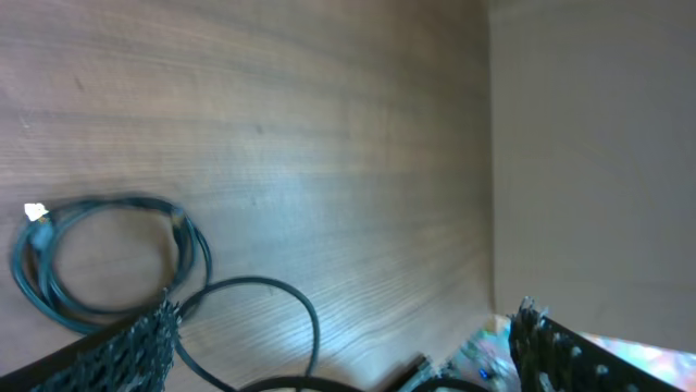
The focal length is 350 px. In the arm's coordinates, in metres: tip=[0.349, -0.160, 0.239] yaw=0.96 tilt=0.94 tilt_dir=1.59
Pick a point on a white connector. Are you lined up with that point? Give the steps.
White connector: at (35, 212)
Spot straight below the gripper: (98, 247)
Error right in the image ~ -0.038 m
Error up in the image ~ 0.026 m
Image right, in the arm's axes = (cos(yaw), sin(yaw)) = (cos(0.96), sin(0.96)) = (0.574, 0.819)
Image up, in the arm's axes = (-sin(yaw), cos(yaw)) = (-0.819, 0.574)
Move = error right * image right + error up * image up = -0.038 * (0.574, 0.819) + 0.026 * (-0.819, 0.574) = (-0.043, -0.016) m
New position = tip + move = (0.349, -0.160) + (-0.043, -0.016) = (0.306, -0.176) m
Distance to move = sqrt((-0.043)**2 + (-0.016)**2) = 0.046 m
Lined up (within 0.02 m)? 0.046 >= 0.02, so no
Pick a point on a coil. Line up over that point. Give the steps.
Coil: at (98, 256)
Spot straight below the gripper: (98, 247)
Error right in the image ~ 0.000 m
Error up in the image ~ -0.006 m
Image right, in the arm's axes = (cos(yaw), sin(yaw)) = (cos(0.96), sin(0.96)) = (0.574, 0.819)
Image up, in the arm's axes = (-sin(yaw), cos(yaw)) = (-0.819, 0.574)
Move = error right * image right + error up * image up = 0.000 * (0.574, 0.819) + (-0.006) * (-0.819, 0.574) = (0.005, -0.003) m
New position = tip + move = (0.349, -0.160) + (0.005, -0.003) = (0.354, -0.163) m
Distance to move = sqrt(0.005**2 + (-0.003)**2) = 0.006 m
Lined up before moving (within 0.02 m)? 0.006 < 0.02, so yes
